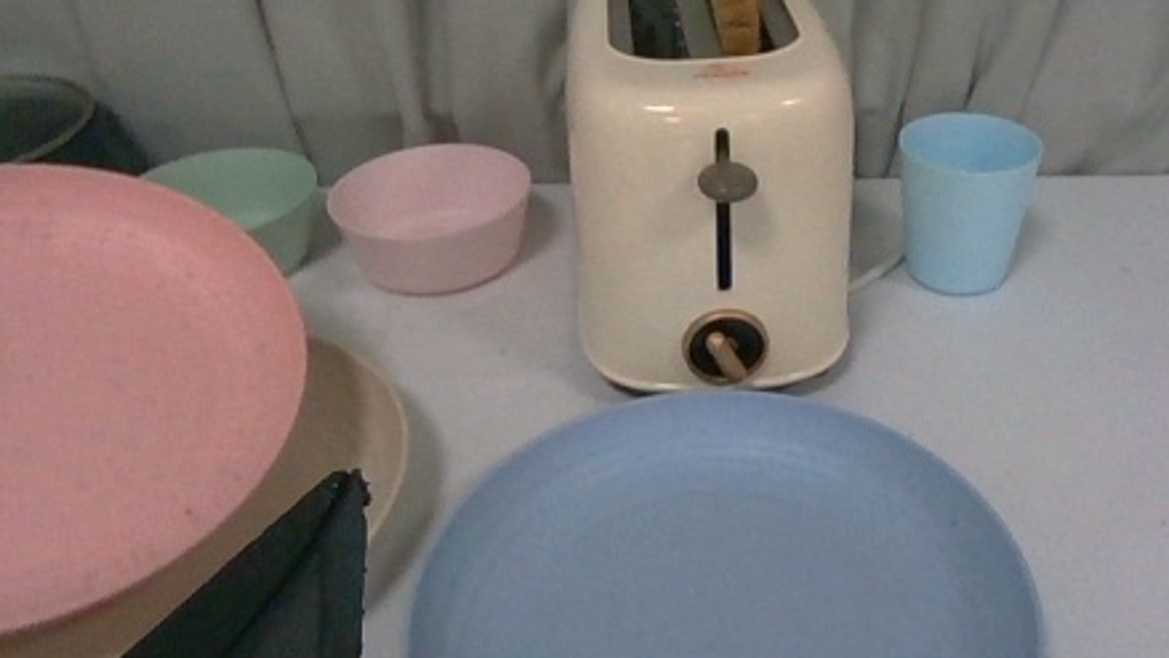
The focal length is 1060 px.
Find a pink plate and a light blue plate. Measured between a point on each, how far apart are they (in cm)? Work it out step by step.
Pink plate: pixel (27, 387), depth ≈ 41.8 cm
Light blue plate: pixel (722, 627), depth ≈ 39.9 cm
Difference in the image plane ≈ 28.9 cm
Depth difference = 41.8 - 39.9 = 1.9 cm
Straight-line distance = √(difference in the image plane² + depth difference²) = √(28.9² + 1.9²) = 29.0 cm
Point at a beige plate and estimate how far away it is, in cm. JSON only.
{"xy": [363, 438], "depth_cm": 48.7}
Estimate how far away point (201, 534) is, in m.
0.378
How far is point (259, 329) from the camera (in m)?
0.451
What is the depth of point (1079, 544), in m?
0.437
